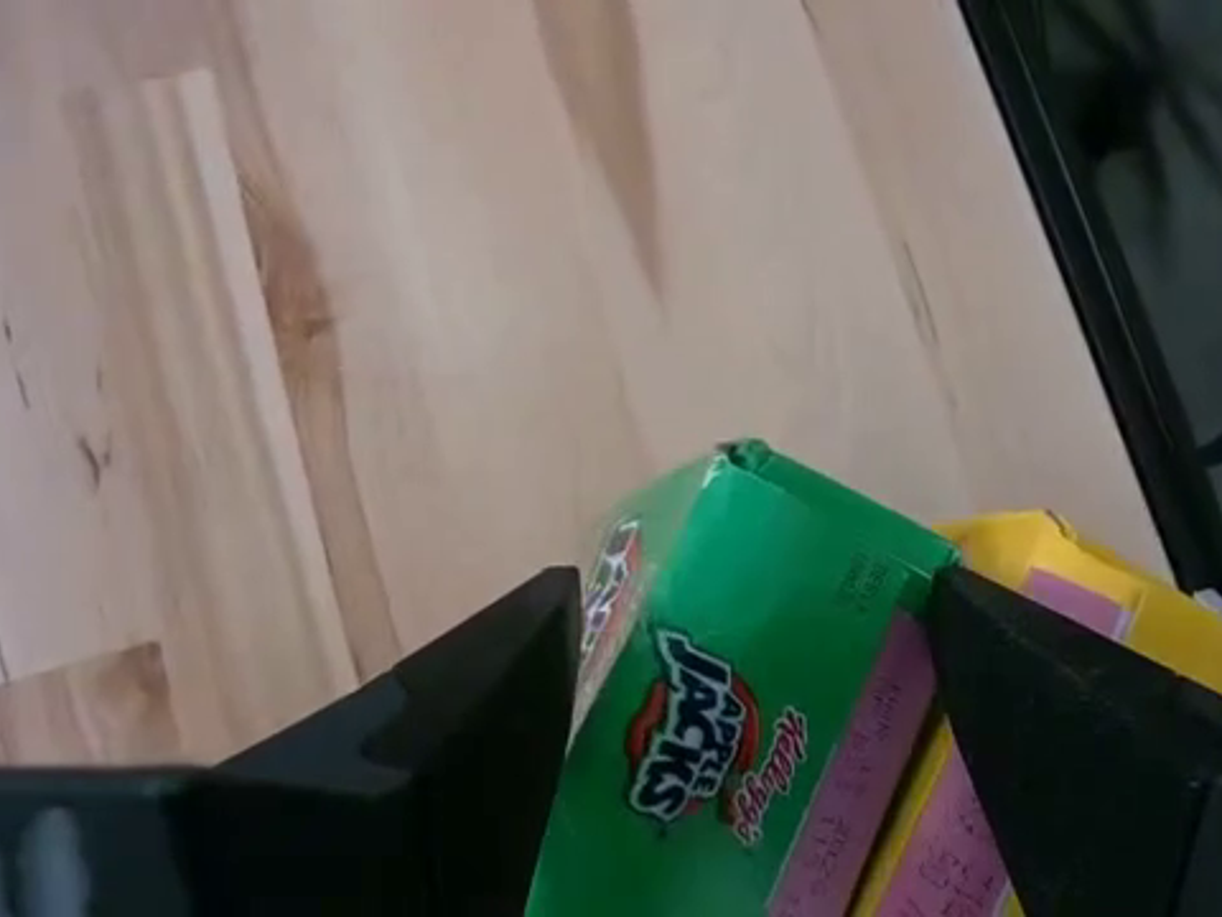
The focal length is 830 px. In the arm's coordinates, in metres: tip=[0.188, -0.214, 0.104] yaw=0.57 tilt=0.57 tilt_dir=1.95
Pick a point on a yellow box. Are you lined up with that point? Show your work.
Yellow box: at (1070, 571)
Spot straight below the gripper: (768, 608)
Offset right in the picture ≈ 0.042 m
Offset up in the picture ≈ 0.005 m
Picture right, in the arm's axes = (cos(yaw), sin(yaw)) = (cos(0.57), sin(0.57)) = (0.842, 0.540)
Picture up, in the arm's axes = (-sin(yaw), cos(yaw)) = (-0.540, 0.842)
Move = offset right × picture right + offset up × picture up = 0.042 × (0.842, 0.540) + 0.005 × (-0.540, 0.842) = (0.033, 0.027) m
New position = tip + move = (0.188, -0.214) + (0.033, 0.027) = (0.221, -0.187) m
Length of the move = √(0.033² + 0.027²) = 0.043 m
Lined up (within 0.02 m)? 0.043 ≥ 0.02, so no
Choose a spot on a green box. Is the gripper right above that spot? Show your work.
Green box: at (739, 689)
Spot straight below the gripper: (768, 608)
Offset right in the picture ≈ -0.004 m
Offset up in the picture ≈ -0.010 m
Picture right, in the arm's axes = (cos(yaw), sin(yaw)) = (cos(0.57), sin(0.57)) = (0.842, 0.540)
Picture up, in the arm's axes = (-sin(yaw), cos(yaw)) = (-0.540, 0.842)
Move = offset right × picture right + offset up × picture up = -0.004 × (0.842, 0.540) + (-0.010) × (-0.540, 0.842) = (0.002, -0.011) m
New position = tip + move = (0.188, -0.214) + (0.002, -0.011) = (0.190, -0.225) m
Length of the move = √(0.002² + (-0.011)²) = 0.011 m
Lined up (within 0.02 m)? 0.011 < 0.02, so yes
